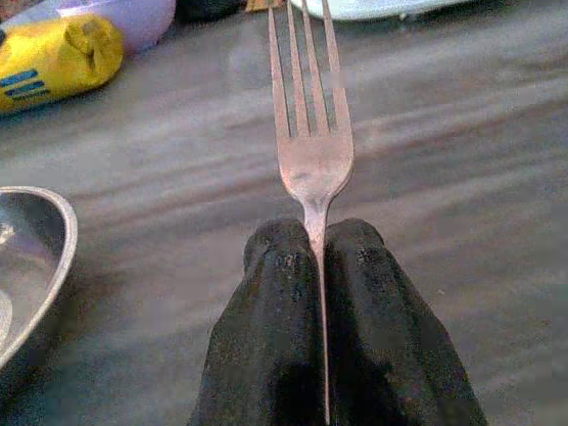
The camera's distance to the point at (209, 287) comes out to 6.4 inches.
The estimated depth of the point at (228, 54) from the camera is 15.4 inches.
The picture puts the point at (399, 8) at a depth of 12.7 inches.
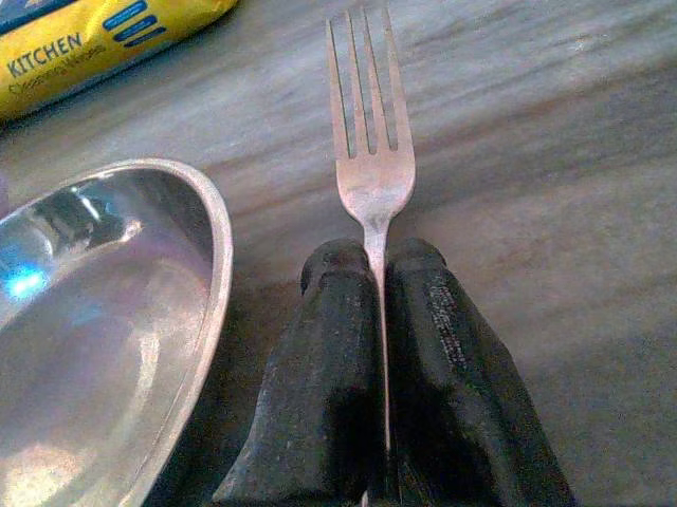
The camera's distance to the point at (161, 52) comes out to 12.6 inches.
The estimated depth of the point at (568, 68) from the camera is 5.4 inches.
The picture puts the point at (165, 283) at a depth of 5.8 inches.
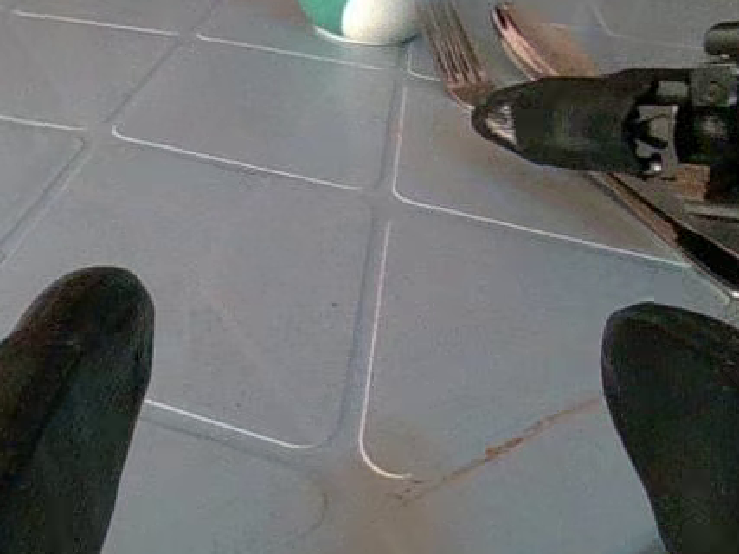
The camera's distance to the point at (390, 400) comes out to 6.5 inches.
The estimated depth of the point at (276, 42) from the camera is 13.1 inches.
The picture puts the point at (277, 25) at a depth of 13.9 inches.
